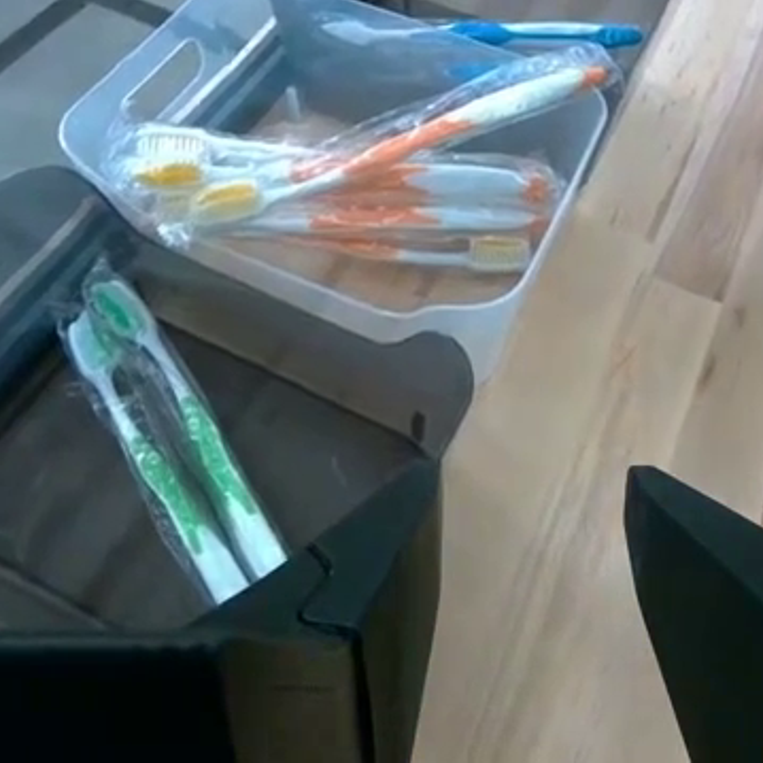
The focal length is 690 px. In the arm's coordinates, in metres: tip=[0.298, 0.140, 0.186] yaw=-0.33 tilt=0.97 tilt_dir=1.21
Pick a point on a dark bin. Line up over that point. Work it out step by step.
Dark bin: at (28, 381)
Where the gripper would land: (480, 716)
Offset right in the image ≈ -0.194 m
Offset up in the image ≈ 0.123 m
Image right, in the arm's axes = (cos(yaw), sin(yaw)) = (cos(-0.33), sin(-0.33)) = (0.946, -0.324)
Image up, in the arm's axes = (-sin(yaw), cos(yaw)) = (0.324, 0.946)
Move = offset right * image right + offset up * image up = -0.194 * (0.946, -0.324) + 0.123 * (0.324, 0.946) = (-0.144, 0.179) m
Goal = tip + move = (0.298, 0.140) + (-0.144, 0.179) = (0.154, 0.319) m
Distance to move = sqrt((-0.144)^2 + 0.179^2) = 0.230 m
Already lined up (within 0.02 m)? 0.230 >= 0.02, so no
